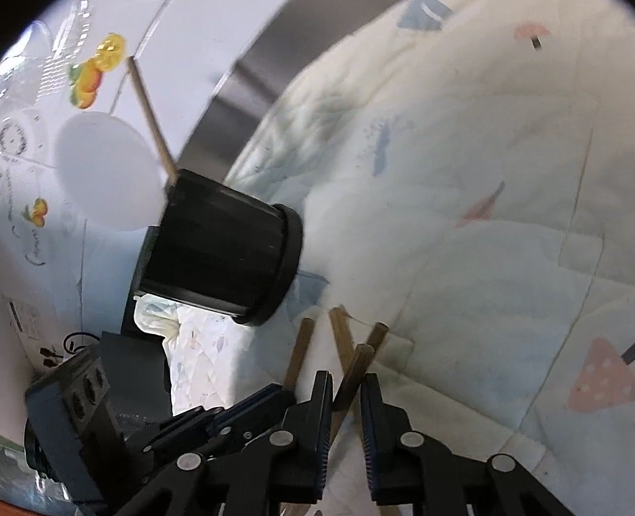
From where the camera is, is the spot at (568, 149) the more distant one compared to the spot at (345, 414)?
no

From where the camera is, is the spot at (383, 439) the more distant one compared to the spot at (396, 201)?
no

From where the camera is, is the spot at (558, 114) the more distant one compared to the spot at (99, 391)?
no

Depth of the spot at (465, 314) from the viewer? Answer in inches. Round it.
4 inches

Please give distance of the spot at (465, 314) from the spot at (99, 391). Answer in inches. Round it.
8 inches

